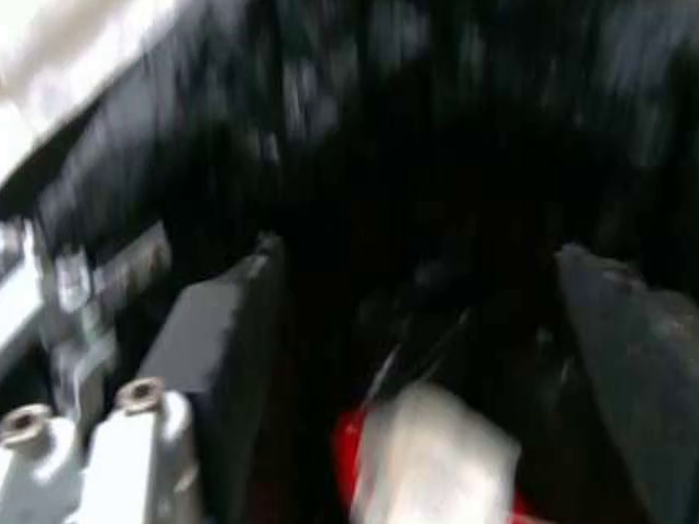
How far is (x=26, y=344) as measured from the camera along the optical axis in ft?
0.522

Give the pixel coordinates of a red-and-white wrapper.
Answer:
(443, 511)

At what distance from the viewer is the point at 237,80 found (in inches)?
7.99

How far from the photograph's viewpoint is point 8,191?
1.584 ft

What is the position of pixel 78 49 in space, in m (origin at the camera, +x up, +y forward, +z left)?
(0.133, 0.463, 0.226)

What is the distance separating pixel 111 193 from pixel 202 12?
59mm

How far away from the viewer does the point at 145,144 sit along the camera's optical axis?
19.2 cm

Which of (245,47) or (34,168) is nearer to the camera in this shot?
(245,47)

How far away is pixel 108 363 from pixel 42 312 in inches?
1.03

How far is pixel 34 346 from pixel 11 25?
34.8cm

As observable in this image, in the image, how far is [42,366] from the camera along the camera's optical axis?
16.7 centimetres

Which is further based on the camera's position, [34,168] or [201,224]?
[34,168]

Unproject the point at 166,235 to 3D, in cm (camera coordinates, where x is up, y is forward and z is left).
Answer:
(0.7, 20.4, 6.8)

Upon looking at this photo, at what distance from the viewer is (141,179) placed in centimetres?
19.3

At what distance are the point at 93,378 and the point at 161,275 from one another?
37 millimetres

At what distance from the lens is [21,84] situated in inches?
17.74

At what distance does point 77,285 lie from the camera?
17.8cm

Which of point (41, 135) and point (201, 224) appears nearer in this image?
point (201, 224)
